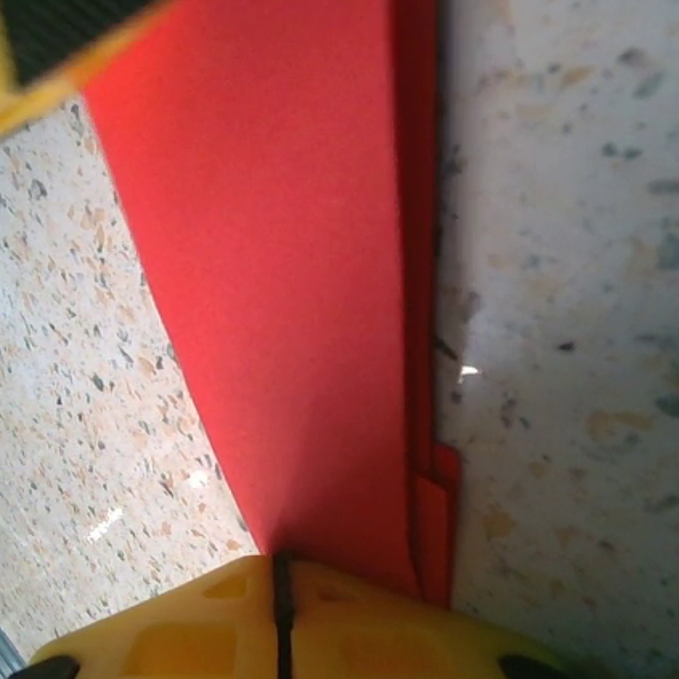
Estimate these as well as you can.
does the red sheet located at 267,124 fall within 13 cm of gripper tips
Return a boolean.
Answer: true
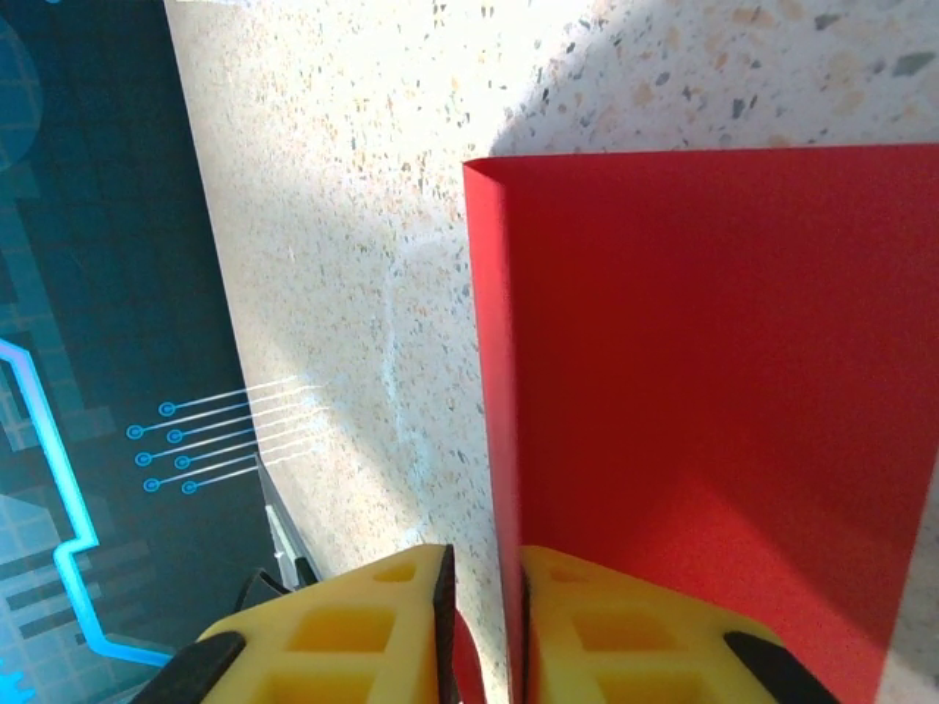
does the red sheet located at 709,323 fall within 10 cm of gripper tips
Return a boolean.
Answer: true
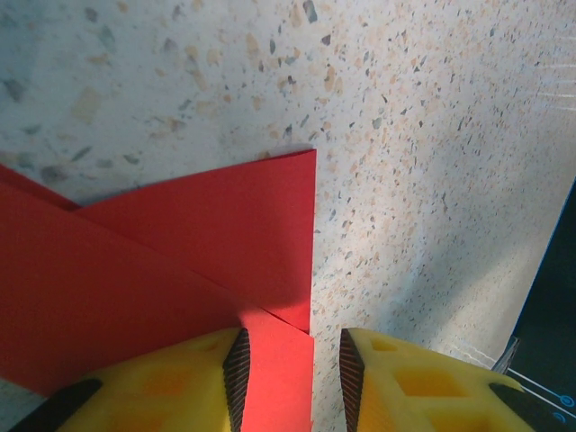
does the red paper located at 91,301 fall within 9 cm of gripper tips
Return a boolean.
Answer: true
